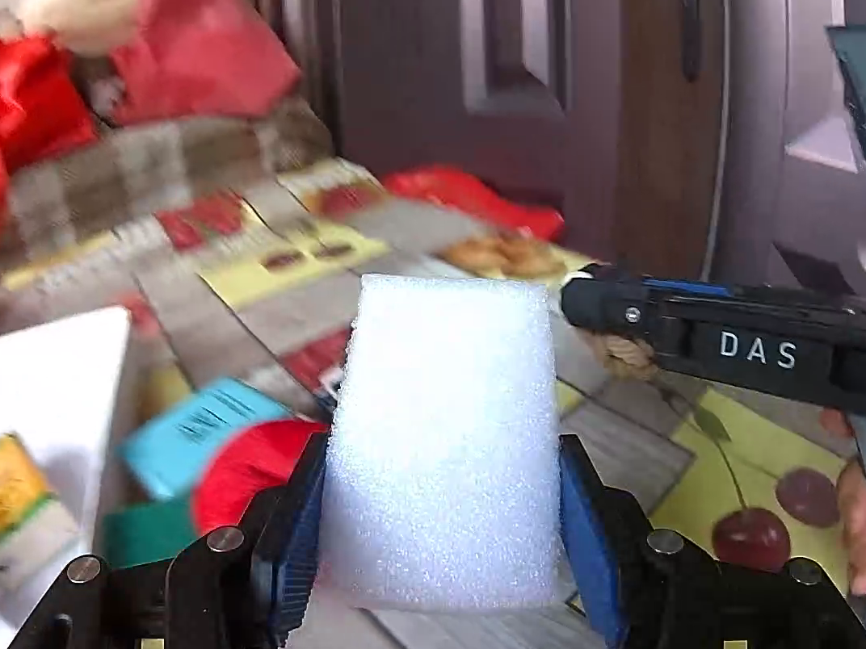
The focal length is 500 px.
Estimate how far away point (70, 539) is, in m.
0.164
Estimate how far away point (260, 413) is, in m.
0.217
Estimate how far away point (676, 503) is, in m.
0.195
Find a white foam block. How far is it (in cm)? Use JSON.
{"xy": [441, 493], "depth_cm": 10.3}
